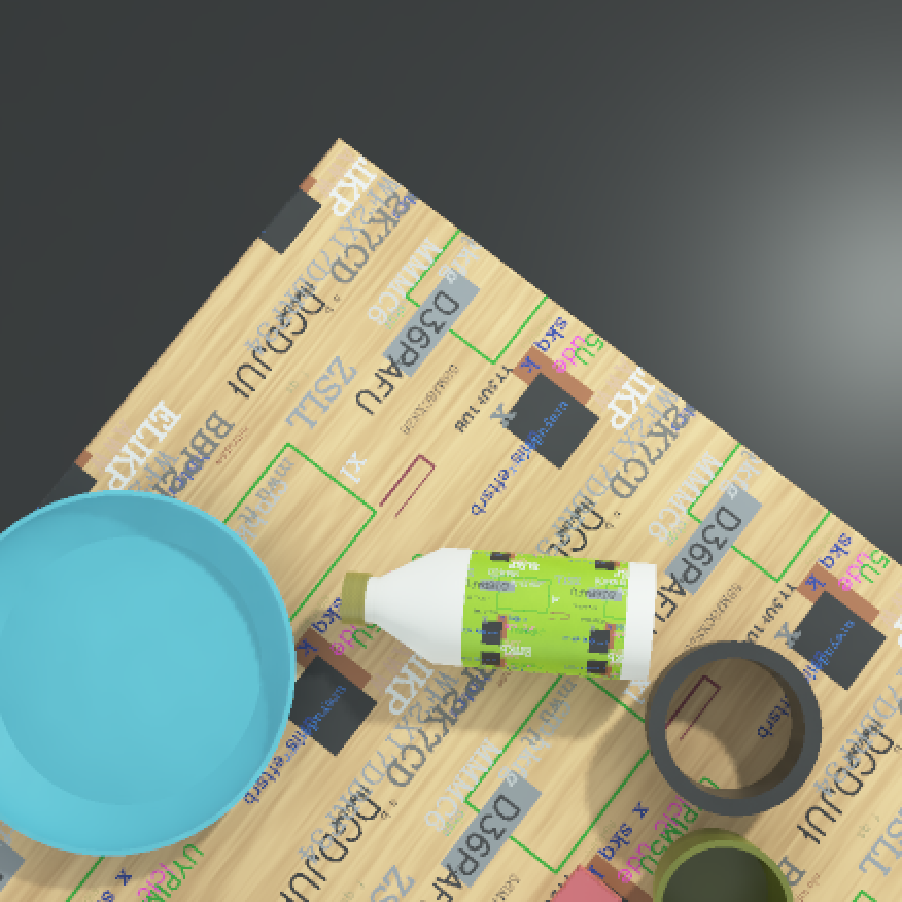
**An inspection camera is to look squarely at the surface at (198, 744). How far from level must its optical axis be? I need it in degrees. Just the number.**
90

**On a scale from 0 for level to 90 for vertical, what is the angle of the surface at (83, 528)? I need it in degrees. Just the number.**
38

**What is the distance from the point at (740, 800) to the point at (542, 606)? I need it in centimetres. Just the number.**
15

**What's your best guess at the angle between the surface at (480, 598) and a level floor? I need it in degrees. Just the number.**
10

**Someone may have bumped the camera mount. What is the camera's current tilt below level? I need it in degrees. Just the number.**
81

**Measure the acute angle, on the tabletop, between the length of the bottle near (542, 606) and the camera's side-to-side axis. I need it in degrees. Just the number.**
5

